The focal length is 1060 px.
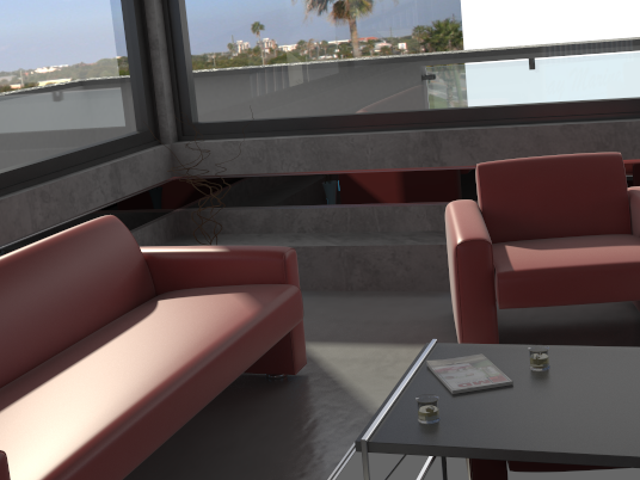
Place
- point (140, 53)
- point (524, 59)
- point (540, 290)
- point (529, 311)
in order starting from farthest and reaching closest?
point (140, 53), point (524, 59), point (529, 311), point (540, 290)

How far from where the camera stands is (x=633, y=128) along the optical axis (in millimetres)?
6422

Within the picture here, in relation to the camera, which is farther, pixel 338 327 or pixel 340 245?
pixel 340 245

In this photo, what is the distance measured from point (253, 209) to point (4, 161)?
1.97 metres

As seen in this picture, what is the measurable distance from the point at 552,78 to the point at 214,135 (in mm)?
2380

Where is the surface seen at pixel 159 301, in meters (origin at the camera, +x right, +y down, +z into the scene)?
(-0.78, 0.30, 5.16)

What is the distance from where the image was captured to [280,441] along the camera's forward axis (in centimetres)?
462

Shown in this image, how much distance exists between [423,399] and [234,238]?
3.89m

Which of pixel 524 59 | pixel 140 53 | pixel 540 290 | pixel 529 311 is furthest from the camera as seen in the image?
pixel 140 53

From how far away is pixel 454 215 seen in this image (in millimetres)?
5629

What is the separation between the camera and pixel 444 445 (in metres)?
3.39

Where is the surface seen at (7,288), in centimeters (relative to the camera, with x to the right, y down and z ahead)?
(-130, 20, 442)

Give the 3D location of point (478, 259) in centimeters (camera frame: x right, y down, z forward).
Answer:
(76, 9, 508)

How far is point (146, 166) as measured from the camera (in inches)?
282

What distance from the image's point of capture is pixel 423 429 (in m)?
3.53

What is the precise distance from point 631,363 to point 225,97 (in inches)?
167

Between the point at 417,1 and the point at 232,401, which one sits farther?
the point at 417,1

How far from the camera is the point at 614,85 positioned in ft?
21.6

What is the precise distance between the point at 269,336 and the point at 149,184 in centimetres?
274

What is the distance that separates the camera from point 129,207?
6.94 meters

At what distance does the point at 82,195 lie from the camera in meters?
6.42

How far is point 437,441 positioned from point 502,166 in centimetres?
272

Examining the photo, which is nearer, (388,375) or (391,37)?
(388,375)
